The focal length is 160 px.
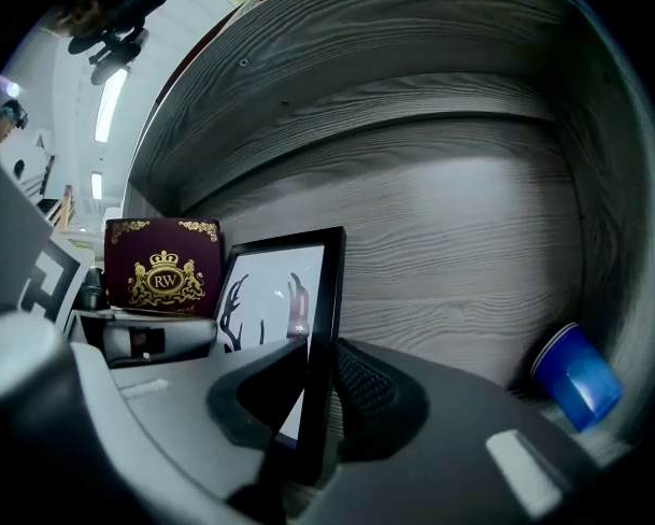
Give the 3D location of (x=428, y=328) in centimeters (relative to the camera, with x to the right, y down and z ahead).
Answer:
(9.0, 5.9, 12.6)

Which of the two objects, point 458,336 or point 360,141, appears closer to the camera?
point 458,336

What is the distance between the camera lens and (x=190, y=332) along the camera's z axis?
0.111 m

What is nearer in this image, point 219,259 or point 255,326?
point 255,326

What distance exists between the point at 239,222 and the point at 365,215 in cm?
17.0

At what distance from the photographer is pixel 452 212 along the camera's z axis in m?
0.116

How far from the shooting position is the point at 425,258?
0.127m

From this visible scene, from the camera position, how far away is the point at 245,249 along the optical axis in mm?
164

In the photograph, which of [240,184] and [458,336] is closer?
[458,336]

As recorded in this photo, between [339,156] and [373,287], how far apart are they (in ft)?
0.442

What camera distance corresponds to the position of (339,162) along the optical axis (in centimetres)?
14.9

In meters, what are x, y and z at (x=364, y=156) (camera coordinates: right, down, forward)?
(0.036, -0.103, 0.140)

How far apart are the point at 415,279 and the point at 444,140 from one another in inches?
5.16

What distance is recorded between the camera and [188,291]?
166mm

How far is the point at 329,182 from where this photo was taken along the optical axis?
0.154 metres

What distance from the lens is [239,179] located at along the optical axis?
197 millimetres

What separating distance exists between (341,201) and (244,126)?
0.525 ft

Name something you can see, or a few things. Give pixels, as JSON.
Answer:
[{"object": "blue cup", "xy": [577, 380]}]
